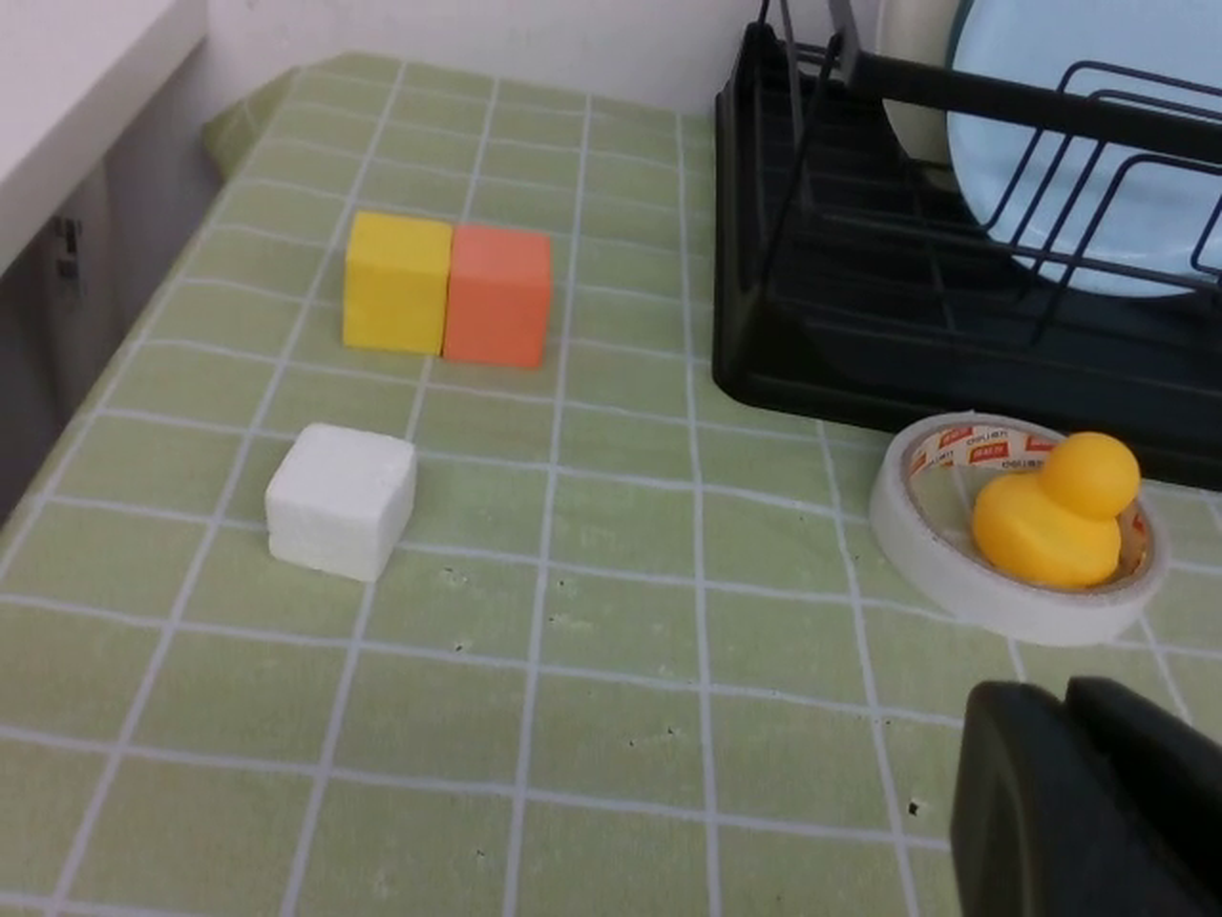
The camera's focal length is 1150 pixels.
**Would the white cube @ (340, 501) go between two walls 79 millimeters apart?
A. Yes B. No**
A

**What's the depth to the white cube @ (340, 501)?
A. 691 millimeters B. 319 millimeters C. 1494 millimeters**
B

